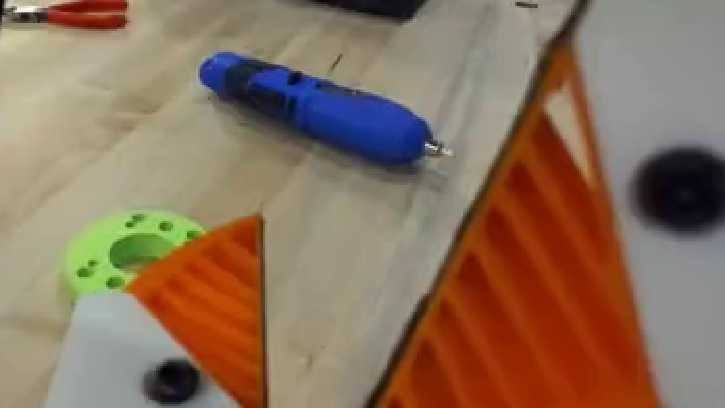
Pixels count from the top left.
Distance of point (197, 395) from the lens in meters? From where the picture was taken, point (197, 395) is about 0.126 m away.
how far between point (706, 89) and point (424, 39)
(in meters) Point (706, 89) and point (424, 39) are 0.699 m apart.
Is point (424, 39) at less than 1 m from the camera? yes
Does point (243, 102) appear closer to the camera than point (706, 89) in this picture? no
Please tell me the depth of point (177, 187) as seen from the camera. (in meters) Point (177, 187) has a depth from the camera of 0.488 m.
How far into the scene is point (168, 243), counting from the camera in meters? The z-distance from the camera to point (168, 243) is 0.408 m.
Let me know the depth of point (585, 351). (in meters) The photo places point (585, 351) at a depth of 0.122 m.
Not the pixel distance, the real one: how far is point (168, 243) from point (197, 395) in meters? The direct distance between point (168, 243) and point (197, 395) works out to 0.295 m.
